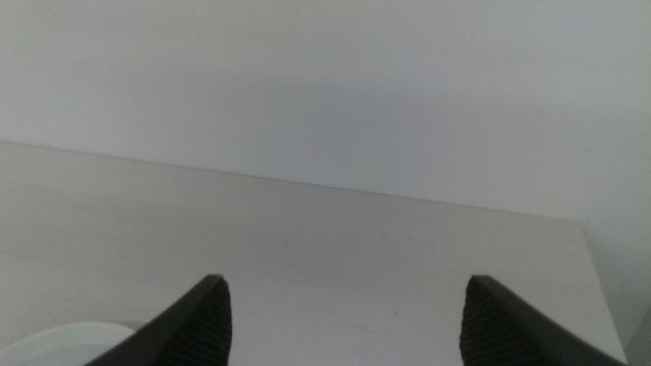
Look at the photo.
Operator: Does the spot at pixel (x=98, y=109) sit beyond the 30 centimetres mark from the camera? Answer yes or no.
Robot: yes
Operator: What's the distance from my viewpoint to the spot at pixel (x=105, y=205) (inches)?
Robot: about 26.1 inches
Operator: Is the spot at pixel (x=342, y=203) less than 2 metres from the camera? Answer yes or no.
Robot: yes
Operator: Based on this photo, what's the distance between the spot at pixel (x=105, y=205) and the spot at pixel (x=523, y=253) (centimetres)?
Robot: about 57.3 centimetres
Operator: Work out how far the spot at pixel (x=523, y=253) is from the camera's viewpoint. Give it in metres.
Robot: about 0.583 metres
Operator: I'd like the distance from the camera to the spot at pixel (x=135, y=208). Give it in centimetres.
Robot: about 65.8 centimetres
